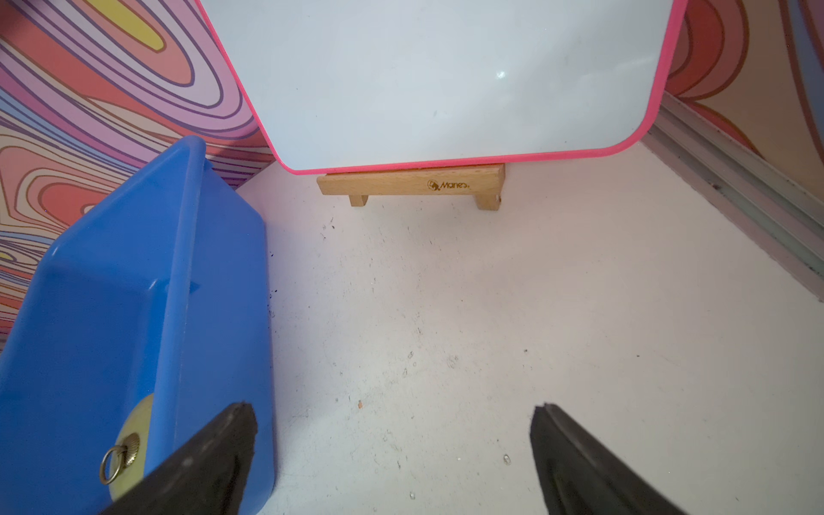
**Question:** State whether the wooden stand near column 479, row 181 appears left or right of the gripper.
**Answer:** Right

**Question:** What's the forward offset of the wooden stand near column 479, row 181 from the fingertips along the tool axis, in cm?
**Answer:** 17.5 cm

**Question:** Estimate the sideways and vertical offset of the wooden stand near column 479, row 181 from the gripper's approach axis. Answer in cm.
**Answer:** Right: 6.4 cm, up: 3.4 cm

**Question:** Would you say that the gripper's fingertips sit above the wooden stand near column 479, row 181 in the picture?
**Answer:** No

